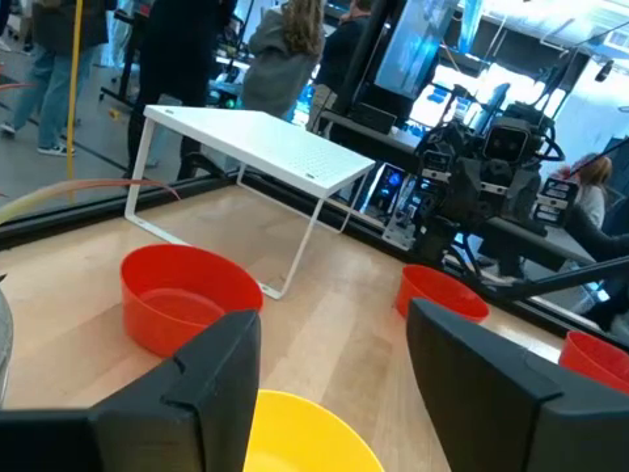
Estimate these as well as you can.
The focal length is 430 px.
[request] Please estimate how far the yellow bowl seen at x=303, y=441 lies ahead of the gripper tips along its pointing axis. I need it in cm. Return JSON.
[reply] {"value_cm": 11.0}
